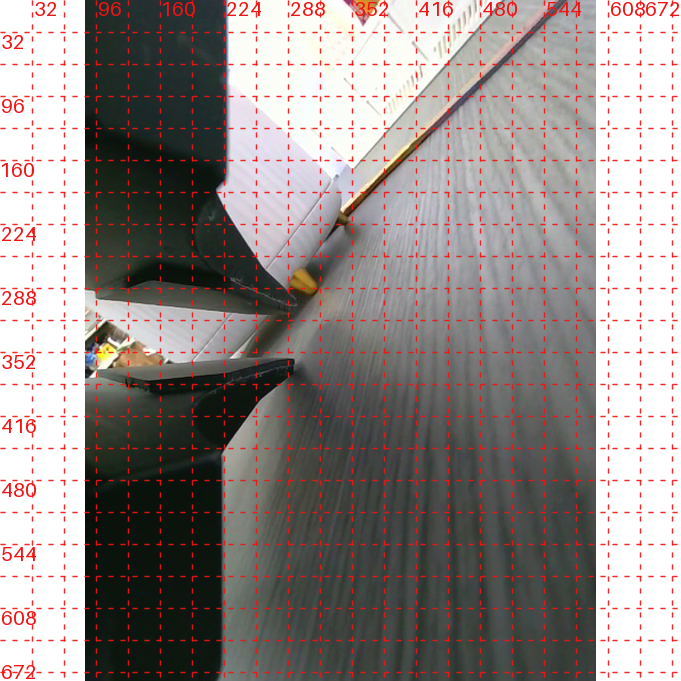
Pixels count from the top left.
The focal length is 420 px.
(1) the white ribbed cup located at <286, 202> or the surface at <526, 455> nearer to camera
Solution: surface at <526, 455>
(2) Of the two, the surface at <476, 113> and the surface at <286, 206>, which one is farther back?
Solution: surface at <286, 206>
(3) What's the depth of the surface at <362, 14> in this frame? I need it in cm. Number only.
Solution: 51.9
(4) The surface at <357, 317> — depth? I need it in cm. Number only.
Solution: 12.6
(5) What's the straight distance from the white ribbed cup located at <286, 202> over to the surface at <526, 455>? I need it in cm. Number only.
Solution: 18.2
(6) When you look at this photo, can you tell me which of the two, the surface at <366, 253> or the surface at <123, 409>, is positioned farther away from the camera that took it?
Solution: surface at <366, 253>
